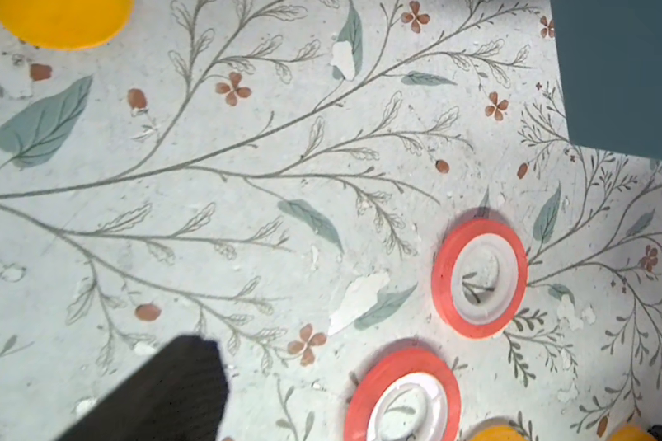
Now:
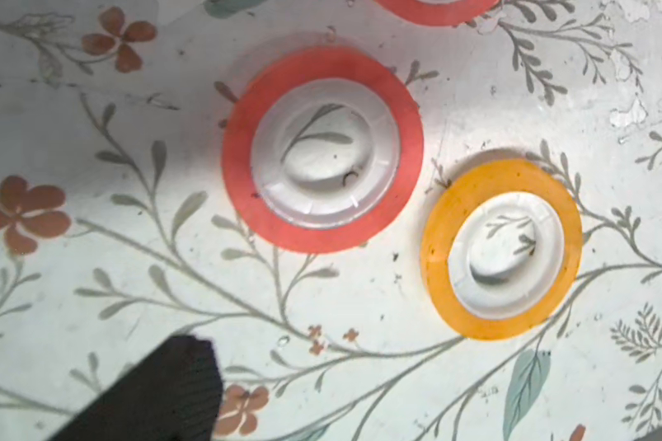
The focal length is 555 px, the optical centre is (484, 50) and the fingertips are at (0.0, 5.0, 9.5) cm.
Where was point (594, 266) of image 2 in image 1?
out of view
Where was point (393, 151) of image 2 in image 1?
[441, 420]
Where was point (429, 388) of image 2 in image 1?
out of view
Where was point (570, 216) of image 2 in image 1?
out of view
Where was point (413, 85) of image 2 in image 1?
[455, 373]
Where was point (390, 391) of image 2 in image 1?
out of view
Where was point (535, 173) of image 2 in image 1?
[516, 436]
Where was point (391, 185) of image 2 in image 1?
out of view
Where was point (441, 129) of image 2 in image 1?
[464, 403]
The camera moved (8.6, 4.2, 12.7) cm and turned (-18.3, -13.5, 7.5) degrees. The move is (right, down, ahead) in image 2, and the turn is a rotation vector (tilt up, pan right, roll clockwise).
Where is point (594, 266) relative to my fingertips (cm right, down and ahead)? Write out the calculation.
In image 1: out of view, so can't triangulate
Depth by eye ~ 19.4 cm
Right of the camera ~ 3.9 cm
Down from the camera ~ 7.1 cm
From the fingertips = (right, down, depth) - fingertips = (3.9, 7.1, 19.4) - (0.0, 5.0, 9.5) = (3.9, 2.1, 9.9) cm
Would closing now pinch that exact spot? no
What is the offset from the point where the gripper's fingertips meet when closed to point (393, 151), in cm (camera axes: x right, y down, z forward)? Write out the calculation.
In image 1: (441, 420)
Lens distortion: small
Without the rotation = (441, 420) rotated by (18.3, 13.5, -7.5) degrees = (602, 201)
Parallax in x = 602 - 393 = 209 px
Pixels from centre = 602 - 484 = 118 px
Depth = (focal length * move right - pixels from centre * move ahead) / parallax = (555 * 8.6 - 118 * 12.7) / 209 = (4773 - 1498.6) / 209 = 3274.4 / 209 = 15.7 cm
Right of the camera = (x - centre x) * depth / focal length = (393 - 484) * 15.7 / 555 = -2.6 cm
Down from the camera = (y - centre y) * depth / focal length = (151 - 50) * 15.7 / 555 = 2.9 cm
From the fingertips = (right, down, depth) - fingertips = (-2.6, 2.9, 15.7) - (0.0, 5.0, 9.5) = (-2.6, -2.1, 6.2) cm
Would closing now pinch that exact spot? no
